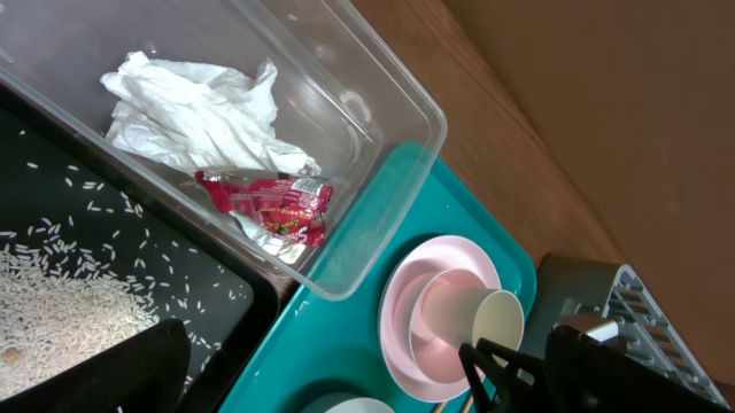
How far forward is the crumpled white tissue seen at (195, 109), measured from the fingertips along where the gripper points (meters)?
0.205 meters
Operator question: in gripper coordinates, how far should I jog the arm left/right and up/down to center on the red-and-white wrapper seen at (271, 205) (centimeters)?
7.8 centimeters left, then 5.8 centimeters down
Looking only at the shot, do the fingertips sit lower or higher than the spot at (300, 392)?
higher
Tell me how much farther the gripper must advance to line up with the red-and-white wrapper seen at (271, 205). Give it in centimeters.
19.8 centimeters
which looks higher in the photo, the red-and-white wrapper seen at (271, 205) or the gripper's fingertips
the red-and-white wrapper seen at (271, 205)
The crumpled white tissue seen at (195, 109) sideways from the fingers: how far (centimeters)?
12.7 centimeters left
